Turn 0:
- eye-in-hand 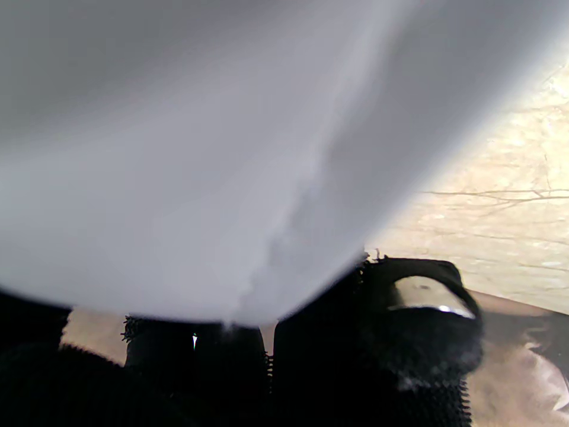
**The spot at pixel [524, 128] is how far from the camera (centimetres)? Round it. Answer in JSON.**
{"answer_cm": 19}

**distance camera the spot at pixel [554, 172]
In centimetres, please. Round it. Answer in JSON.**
{"answer_cm": 22}

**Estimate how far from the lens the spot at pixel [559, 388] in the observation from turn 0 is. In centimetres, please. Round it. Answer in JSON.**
{"answer_cm": 41}

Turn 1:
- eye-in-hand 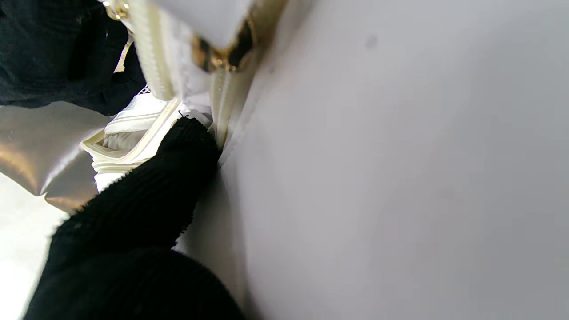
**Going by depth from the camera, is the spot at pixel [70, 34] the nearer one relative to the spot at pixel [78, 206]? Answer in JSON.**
{"answer": true}

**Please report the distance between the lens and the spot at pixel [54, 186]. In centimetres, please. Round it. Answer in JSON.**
{"answer_cm": 43}

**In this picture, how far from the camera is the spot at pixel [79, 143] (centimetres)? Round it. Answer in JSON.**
{"answer_cm": 48}

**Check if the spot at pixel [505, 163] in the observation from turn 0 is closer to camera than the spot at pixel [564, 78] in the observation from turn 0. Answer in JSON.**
{"answer": false}

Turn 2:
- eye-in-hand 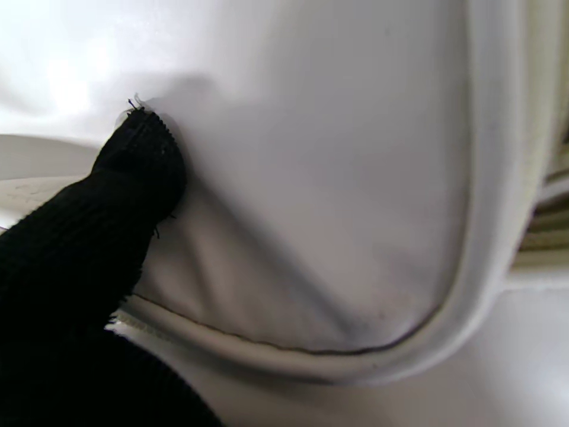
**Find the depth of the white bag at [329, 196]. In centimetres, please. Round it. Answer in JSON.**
{"answer_cm": 9}

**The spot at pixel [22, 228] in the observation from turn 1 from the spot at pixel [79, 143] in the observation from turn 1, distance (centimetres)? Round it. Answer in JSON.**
{"answer_cm": 17}

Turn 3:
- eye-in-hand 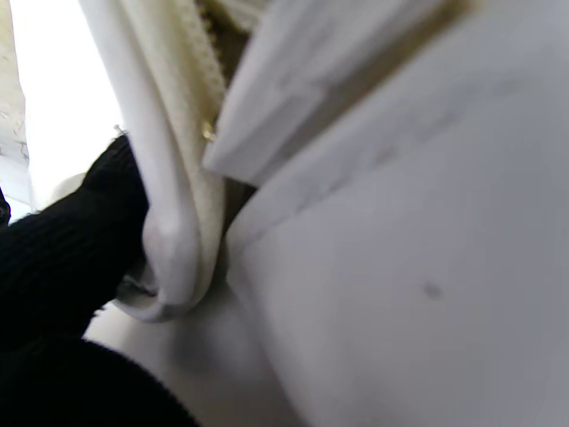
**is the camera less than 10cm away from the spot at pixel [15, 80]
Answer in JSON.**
{"answer": false}

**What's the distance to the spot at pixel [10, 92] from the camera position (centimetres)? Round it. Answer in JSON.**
{"answer_cm": 22}

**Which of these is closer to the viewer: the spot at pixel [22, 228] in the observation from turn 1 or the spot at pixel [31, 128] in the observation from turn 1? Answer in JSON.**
{"answer": "spot at pixel [22, 228] in the observation from turn 1"}

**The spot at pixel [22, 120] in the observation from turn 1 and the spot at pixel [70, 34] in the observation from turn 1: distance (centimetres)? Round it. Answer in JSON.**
{"answer_cm": 59}

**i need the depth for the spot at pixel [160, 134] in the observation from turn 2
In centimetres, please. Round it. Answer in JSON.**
{"answer_cm": 9}

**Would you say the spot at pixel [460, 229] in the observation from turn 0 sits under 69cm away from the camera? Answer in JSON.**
{"answer": true}

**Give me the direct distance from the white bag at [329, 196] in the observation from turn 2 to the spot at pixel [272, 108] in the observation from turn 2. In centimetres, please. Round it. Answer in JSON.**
{"answer_cm": 3}

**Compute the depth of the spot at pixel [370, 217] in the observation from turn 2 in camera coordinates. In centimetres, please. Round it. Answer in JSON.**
{"answer_cm": 9}

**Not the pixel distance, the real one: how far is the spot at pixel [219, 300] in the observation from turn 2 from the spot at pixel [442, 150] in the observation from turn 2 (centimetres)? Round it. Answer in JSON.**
{"answer_cm": 7}

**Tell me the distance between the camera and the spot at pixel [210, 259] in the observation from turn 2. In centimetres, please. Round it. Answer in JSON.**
{"answer_cm": 10}

